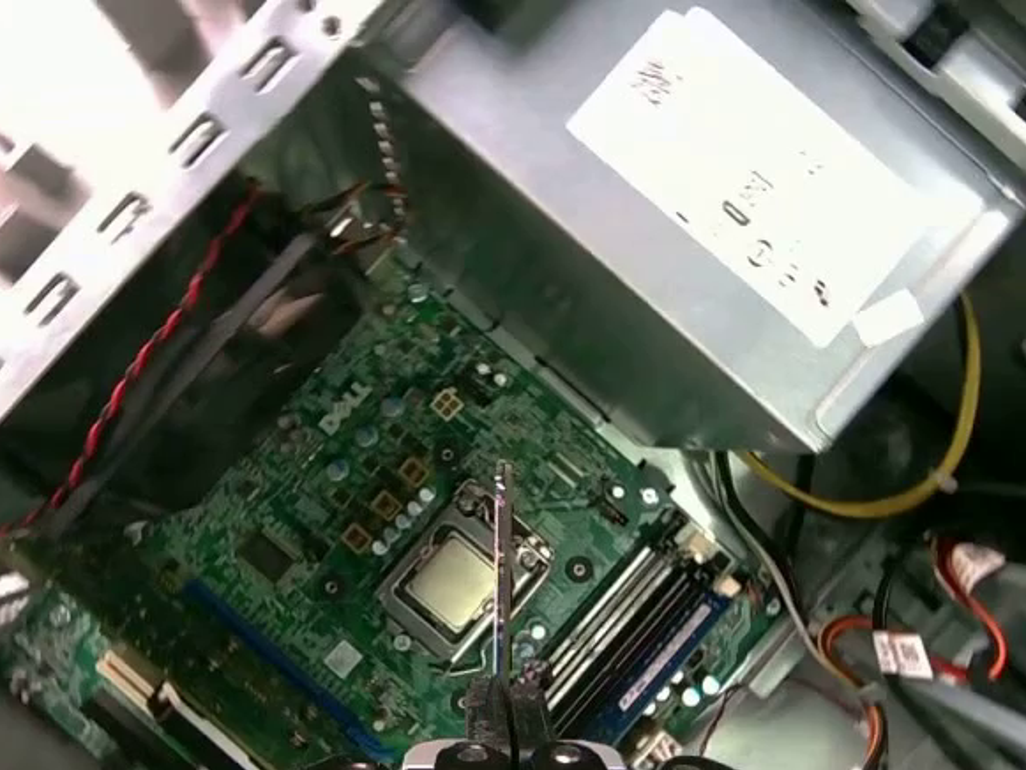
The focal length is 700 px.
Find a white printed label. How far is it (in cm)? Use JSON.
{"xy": [694, 119], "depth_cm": 16.1}
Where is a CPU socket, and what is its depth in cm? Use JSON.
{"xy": [435, 592], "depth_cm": 29.3}
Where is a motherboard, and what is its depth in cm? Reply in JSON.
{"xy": [306, 613], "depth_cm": 29.8}
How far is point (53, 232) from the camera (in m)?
0.286
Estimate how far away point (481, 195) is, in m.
0.182
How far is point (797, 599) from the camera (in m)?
0.293
